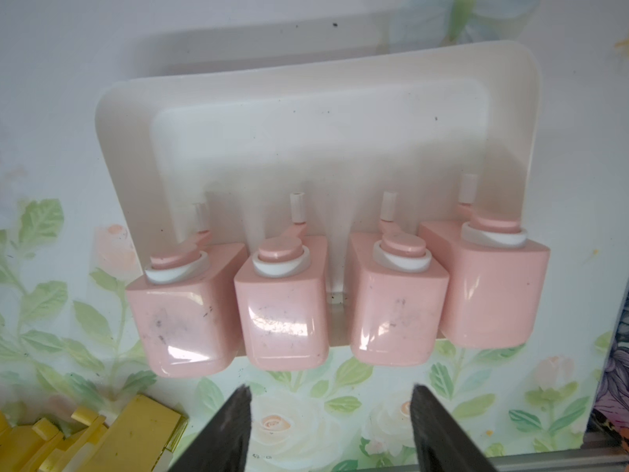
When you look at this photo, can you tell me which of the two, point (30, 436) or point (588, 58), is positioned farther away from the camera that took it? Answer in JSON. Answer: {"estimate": "point (30, 436)"}
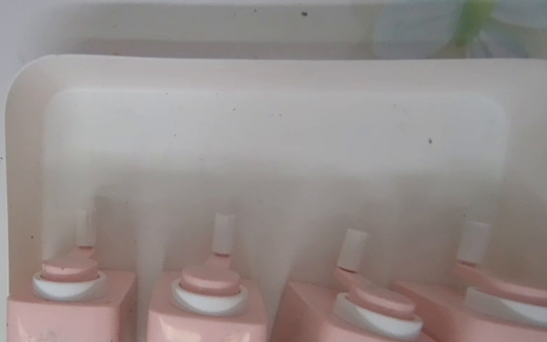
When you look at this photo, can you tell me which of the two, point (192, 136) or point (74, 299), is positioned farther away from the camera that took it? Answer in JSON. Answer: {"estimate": "point (192, 136)"}
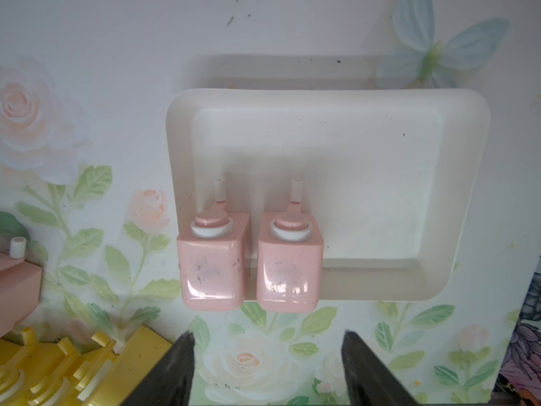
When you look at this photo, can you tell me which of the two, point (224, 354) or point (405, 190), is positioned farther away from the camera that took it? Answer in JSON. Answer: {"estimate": "point (224, 354)"}
